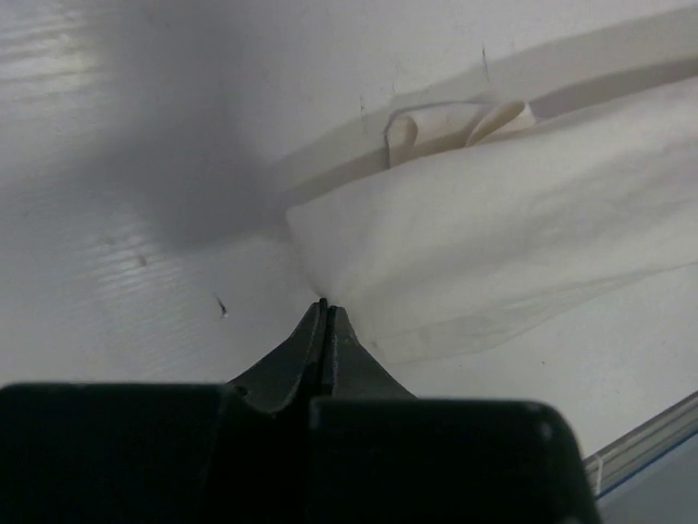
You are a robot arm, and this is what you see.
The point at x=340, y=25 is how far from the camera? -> 165 millimeters
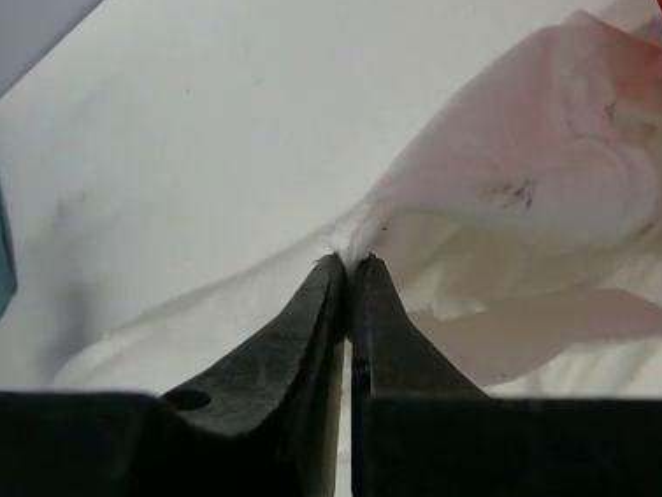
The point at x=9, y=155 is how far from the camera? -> 841 millimeters
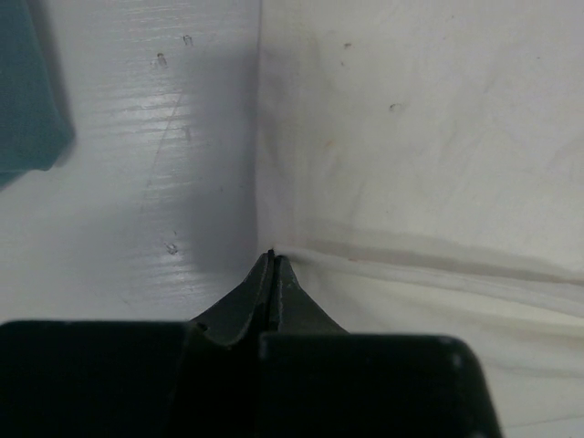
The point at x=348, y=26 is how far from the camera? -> 150 millimeters
